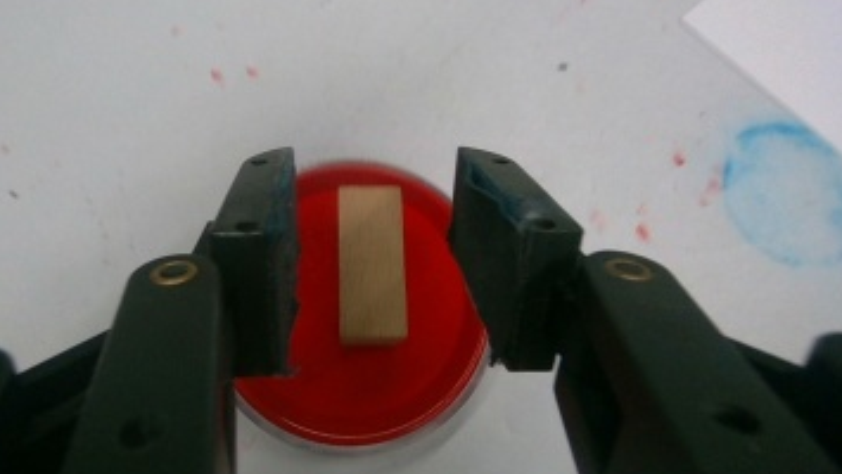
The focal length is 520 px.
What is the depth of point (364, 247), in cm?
13.6
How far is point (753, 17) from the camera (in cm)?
18.3
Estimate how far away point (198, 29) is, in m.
0.178
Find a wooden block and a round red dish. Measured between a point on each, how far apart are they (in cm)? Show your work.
Wooden block: at (371, 233), depth: about 13.7 cm
Round red dish: at (364, 396), depth: about 13.2 cm
Offset in the image plane: about 4.2 cm
Depth offset = 13.7 - 13.2 = 0.5 cm
Total distance = sqrt(offset in the image plane^2 + depth offset^2) = sqrt(4.2^2 + 0.5^2) = 4.2 cm
